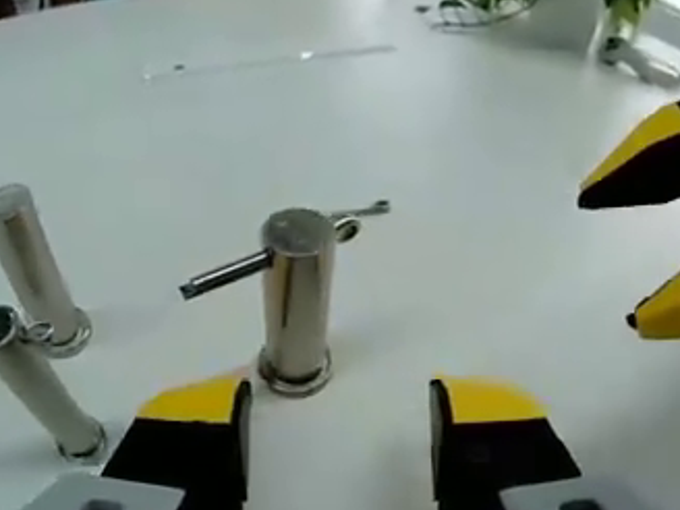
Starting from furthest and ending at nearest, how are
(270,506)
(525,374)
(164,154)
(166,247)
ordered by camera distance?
(164,154), (166,247), (525,374), (270,506)

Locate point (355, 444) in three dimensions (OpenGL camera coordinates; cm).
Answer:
(0.5, -6.3, -13.6)

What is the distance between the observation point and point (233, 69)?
0.384m

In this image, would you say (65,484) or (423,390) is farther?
(423,390)

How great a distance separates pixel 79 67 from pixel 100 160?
0.736 ft

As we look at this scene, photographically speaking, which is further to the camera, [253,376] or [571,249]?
[571,249]

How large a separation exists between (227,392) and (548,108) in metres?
0.414

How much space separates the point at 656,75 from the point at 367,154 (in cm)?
68.1

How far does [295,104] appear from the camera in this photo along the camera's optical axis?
0.330m

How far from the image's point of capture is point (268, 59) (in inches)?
16.29

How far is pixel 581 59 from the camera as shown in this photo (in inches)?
24.77

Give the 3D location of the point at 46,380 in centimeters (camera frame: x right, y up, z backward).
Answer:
(-7.3, -3.5, -9.0)

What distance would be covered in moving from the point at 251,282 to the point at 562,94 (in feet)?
1.423

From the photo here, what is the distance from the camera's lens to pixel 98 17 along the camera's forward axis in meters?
0.569

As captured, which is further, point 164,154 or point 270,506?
point 164,154

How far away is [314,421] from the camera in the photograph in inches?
5.54

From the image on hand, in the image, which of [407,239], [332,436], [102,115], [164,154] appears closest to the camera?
[332,436]

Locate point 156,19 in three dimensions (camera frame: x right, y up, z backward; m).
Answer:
(-0.278, 0.345, -0.548)

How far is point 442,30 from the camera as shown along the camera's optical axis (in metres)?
0.615

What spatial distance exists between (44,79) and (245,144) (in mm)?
269

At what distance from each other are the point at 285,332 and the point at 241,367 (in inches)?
1.41

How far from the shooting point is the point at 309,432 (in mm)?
138

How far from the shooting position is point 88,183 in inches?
8.82
